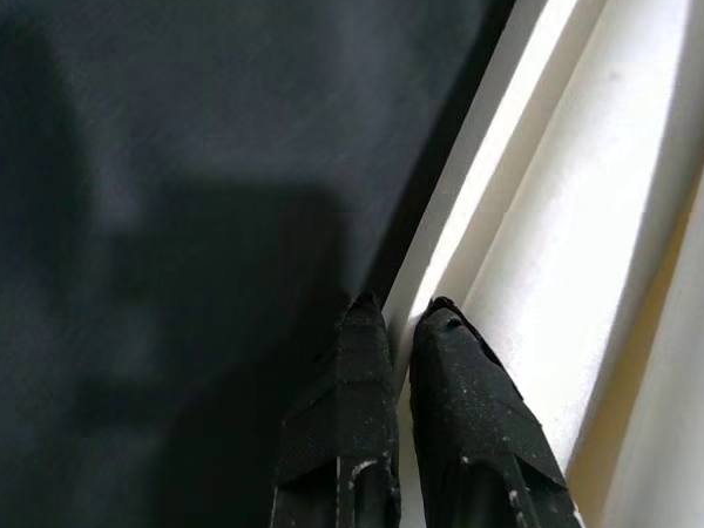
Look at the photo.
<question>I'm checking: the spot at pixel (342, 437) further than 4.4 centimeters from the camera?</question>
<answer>Yes</answer>
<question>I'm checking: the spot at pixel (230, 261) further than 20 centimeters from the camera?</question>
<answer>No</answer>
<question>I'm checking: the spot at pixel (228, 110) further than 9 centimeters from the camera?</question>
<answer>Yes</answer>
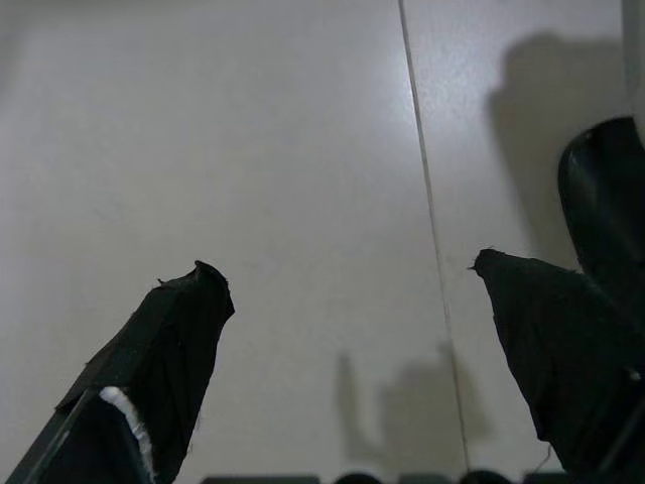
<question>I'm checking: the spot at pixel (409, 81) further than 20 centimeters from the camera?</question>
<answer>Yes</answer>
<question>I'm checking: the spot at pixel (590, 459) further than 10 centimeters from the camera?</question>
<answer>No</answer>
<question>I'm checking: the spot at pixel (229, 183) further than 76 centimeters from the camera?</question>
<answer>No</answer>
